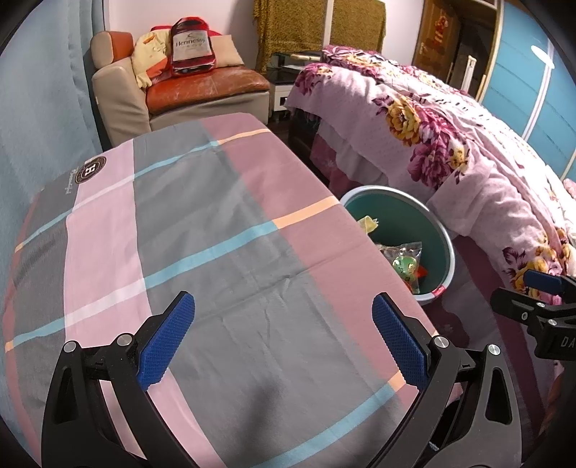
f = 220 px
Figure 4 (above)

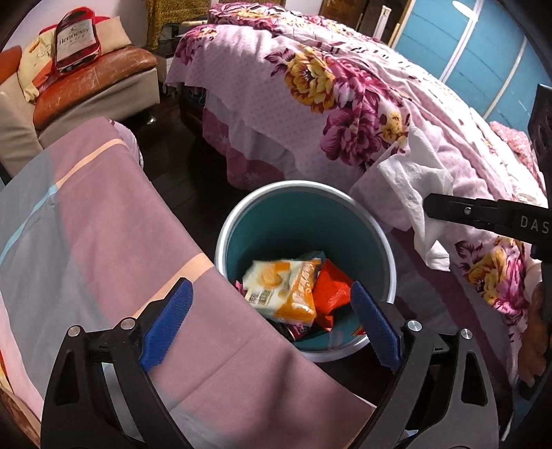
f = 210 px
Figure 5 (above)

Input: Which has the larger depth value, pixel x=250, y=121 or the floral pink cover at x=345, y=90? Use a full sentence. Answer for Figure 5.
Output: Comparing pixel x=250, y=121 with the floral pink cover at x=345, y=90, the object at greater depth is pixel x=250, y=121.
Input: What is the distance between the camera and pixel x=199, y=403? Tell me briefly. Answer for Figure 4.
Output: The depth of pixel x=199, y=403 is 5.2 inches.
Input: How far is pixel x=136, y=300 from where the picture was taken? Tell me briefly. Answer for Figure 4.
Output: The z-distance from the camera to pixel x=136, y=300 is 7.1 inches.
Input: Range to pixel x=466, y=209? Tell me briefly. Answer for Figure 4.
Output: Measured from the camera, pixel x=466, y=209 is 12.2 inches away.
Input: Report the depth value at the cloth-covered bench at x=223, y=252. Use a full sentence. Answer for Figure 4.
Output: The cloth-covered bench at x=223, y=252 appears at a camera distance of 8.7 inches.
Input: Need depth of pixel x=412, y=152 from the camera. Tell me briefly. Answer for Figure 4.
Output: Looking through the camera, pixel x=412, y=152 is about 16.1 inches away.
